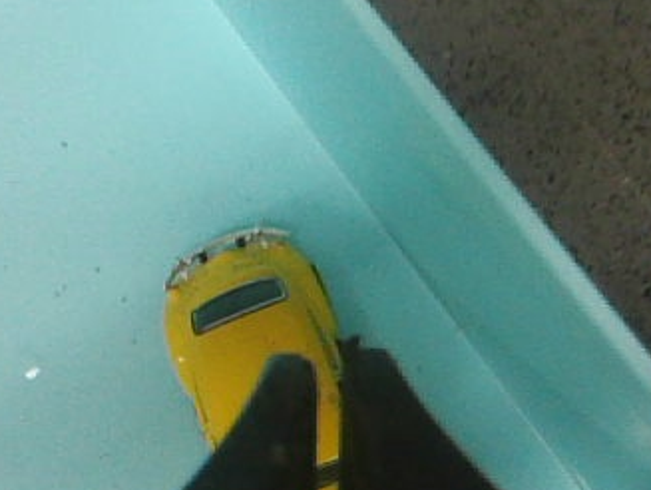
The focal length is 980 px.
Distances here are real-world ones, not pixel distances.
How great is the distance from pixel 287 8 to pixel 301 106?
5.3cm

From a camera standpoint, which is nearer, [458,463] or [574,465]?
[458,463]

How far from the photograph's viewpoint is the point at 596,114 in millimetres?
285

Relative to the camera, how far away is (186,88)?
286 millimetres

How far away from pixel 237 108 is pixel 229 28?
0.024 meters

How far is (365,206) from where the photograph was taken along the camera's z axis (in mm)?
279

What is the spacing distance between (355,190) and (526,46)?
0.067 metres

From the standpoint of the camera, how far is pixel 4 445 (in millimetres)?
272

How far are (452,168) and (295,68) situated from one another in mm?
87

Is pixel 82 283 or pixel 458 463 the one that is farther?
pixel 82 283

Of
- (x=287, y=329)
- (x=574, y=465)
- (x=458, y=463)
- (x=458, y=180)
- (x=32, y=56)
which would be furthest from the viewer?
(x=32, y=56)

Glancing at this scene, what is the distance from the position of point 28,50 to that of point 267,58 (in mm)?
71

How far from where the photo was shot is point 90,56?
0.288 metres

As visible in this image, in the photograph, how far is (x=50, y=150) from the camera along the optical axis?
0.932ft

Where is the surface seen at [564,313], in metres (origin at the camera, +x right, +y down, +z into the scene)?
(0.045, 0.013, 0.188)

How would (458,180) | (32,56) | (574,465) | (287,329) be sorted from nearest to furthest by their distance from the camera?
(458,180), (287,329), (574,465), (32,56)

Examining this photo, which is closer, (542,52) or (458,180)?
(458,180)

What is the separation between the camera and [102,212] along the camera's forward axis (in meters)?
0.281

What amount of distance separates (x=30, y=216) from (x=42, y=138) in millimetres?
23

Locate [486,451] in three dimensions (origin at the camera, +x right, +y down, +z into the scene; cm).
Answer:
(4.4, 5.5, 26.9)

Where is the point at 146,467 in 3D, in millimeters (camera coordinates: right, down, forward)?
(-49, 60, 270)

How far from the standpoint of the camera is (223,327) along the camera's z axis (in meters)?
0.247

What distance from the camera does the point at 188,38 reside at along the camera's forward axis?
0.944 ft
